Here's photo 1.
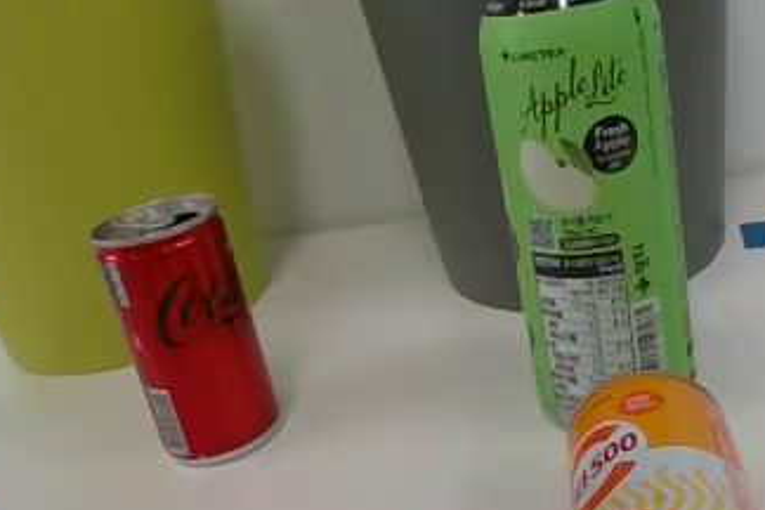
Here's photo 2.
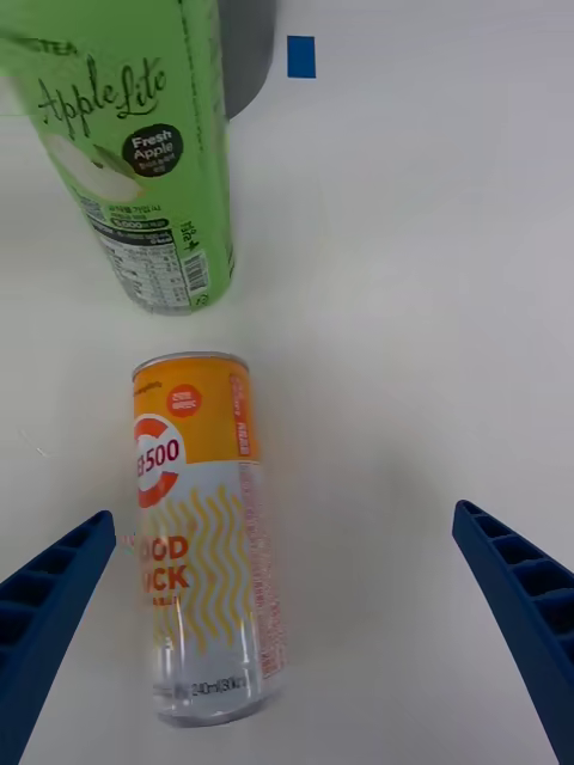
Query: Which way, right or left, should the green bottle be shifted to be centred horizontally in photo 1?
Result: Left
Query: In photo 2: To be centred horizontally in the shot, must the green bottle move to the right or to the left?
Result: Right
